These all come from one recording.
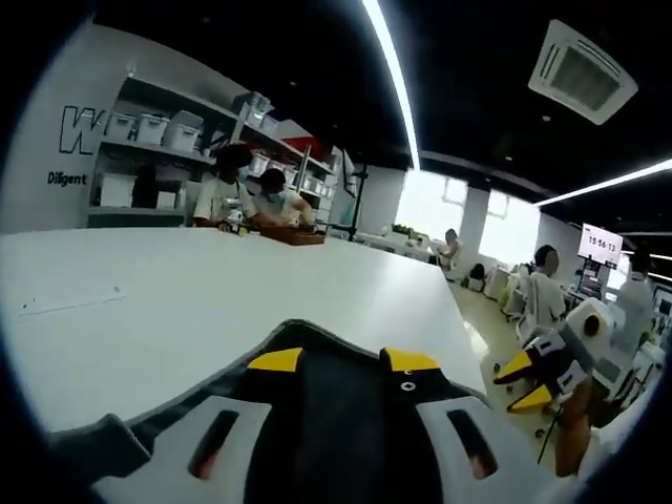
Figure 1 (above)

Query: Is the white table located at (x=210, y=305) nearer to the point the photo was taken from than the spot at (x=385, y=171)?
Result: yes
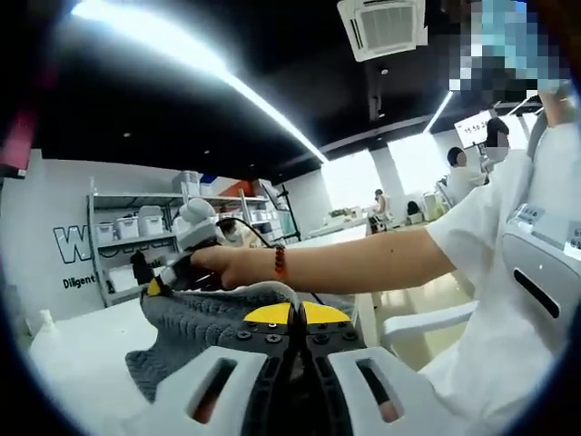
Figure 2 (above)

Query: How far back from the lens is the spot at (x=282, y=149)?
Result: 439.3 cm
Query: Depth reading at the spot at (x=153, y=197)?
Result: 205.9 cm
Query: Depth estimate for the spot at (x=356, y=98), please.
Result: 306.5 cm
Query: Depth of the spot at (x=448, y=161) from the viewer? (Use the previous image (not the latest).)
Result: 432.2 cm
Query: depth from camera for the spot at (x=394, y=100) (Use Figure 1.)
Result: 266.4 cm
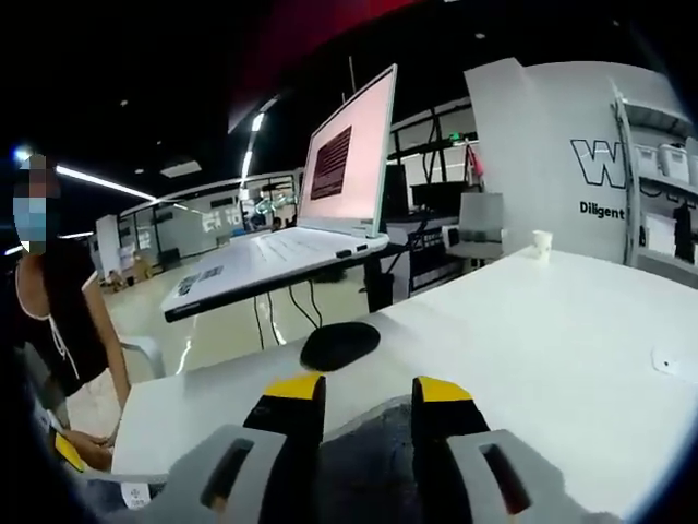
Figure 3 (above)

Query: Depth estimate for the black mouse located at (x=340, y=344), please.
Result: 26.2 cm
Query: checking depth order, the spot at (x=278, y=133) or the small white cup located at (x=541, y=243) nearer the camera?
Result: the small white cup located at (x=541, y=243)
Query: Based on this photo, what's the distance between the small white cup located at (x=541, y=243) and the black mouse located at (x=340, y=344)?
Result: 63.3 cm
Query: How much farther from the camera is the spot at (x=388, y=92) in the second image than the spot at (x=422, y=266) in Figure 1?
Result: 148.7 cm
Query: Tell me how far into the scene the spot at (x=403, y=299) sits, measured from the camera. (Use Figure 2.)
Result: 161.4 cm
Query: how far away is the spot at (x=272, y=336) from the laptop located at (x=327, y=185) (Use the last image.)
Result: 192.1 cm
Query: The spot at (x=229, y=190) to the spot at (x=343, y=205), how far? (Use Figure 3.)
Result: 606.3 cm
